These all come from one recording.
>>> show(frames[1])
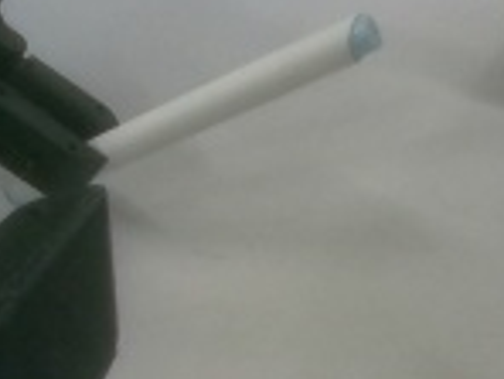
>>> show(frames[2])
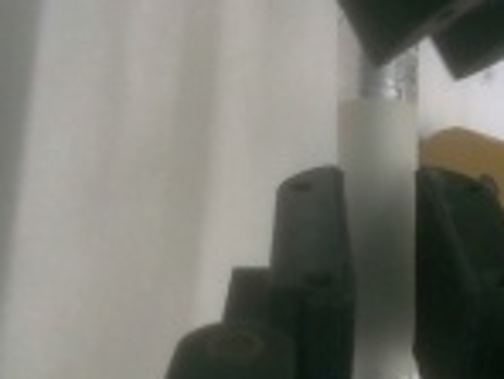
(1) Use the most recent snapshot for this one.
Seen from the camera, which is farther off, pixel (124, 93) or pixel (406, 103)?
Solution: Pixel (124, 93).
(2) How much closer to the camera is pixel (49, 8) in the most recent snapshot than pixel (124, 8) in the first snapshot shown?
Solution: 26.0 cm.
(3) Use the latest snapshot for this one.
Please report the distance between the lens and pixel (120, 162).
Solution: Approximately 14.6 cm.
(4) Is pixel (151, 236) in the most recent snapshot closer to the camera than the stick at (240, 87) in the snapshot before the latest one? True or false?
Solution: True.
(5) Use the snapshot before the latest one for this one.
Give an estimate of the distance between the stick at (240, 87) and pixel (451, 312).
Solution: Approximately 8.6 cm.
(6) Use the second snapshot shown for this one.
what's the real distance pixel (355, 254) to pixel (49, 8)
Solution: Approximately 7.3 cm.
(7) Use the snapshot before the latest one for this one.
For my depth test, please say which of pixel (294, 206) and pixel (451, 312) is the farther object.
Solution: Pixel (294, 206).
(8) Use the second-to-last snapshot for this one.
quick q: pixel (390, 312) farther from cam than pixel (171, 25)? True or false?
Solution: False.
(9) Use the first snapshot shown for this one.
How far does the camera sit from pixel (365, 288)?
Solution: Approximately 21.2 cm.
